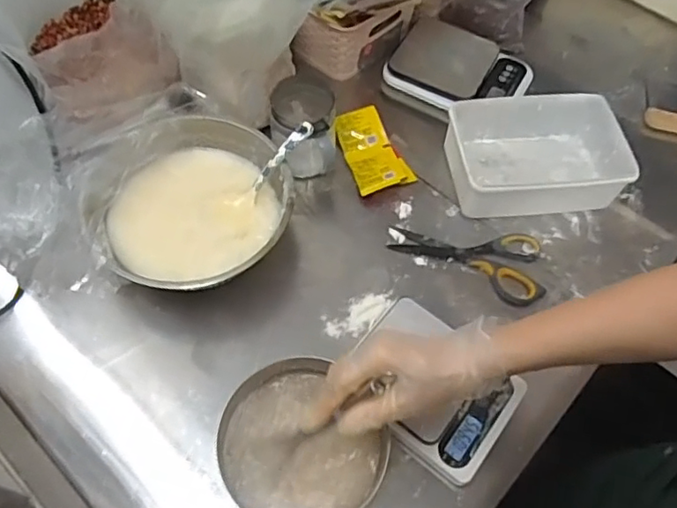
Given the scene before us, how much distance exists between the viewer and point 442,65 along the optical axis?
0.99 meters

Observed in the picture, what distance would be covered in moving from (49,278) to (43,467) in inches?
7.68

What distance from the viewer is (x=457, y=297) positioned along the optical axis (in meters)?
0.70

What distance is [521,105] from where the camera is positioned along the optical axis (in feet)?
2.56

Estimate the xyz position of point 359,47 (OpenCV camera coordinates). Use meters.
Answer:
(0.030, -0.302, 0.852)

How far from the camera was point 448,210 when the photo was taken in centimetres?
76.9

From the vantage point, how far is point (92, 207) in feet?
2.11

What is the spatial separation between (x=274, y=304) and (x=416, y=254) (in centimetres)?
18.9

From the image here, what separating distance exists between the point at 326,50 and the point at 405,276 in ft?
1.20

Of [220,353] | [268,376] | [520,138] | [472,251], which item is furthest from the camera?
[520,138]

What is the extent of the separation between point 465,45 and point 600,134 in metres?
0.26

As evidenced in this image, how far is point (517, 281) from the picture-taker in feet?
2.34

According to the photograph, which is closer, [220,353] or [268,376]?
[268,376]

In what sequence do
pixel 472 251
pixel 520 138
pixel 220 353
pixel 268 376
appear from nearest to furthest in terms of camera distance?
pixel 268 376
pixel 220 353
pixel 472 251
pixel 520 138

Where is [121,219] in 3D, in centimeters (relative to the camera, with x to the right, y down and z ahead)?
(-25.5, -4.1, 68.5)

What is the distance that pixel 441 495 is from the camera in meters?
0.60

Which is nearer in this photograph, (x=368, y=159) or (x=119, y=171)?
(x=119, y=171)

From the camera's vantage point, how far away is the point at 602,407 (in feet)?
2.77

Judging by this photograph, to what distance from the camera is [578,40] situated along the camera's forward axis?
929mm

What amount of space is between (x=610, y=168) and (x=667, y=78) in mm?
271

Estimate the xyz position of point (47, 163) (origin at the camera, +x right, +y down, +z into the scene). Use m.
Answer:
(-0.320, -0.099, 0.641)

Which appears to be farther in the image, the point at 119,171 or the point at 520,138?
the point at 520,138

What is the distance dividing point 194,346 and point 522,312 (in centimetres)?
38.4
